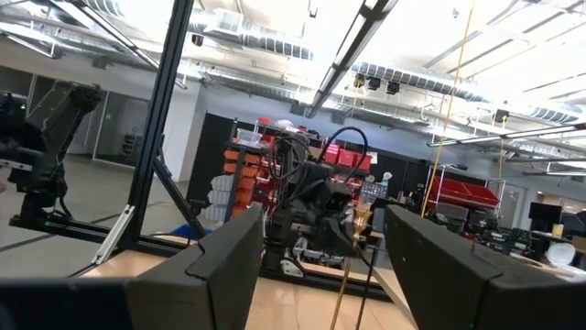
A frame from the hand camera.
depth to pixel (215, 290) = 6.2 centimetres
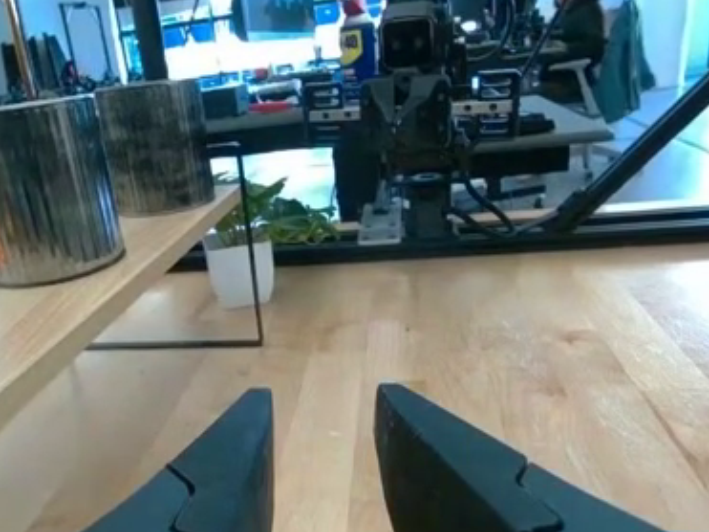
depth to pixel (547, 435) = 40.7 centimetres
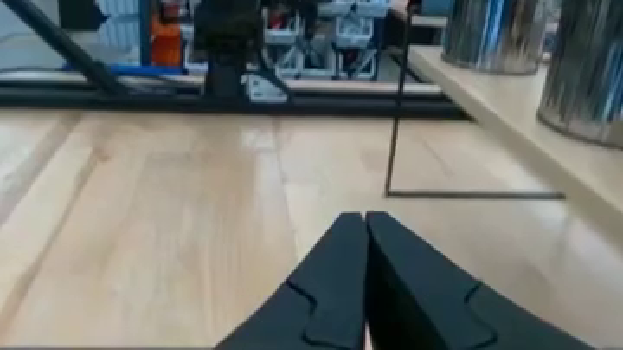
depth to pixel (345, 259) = 8.4 centimetres
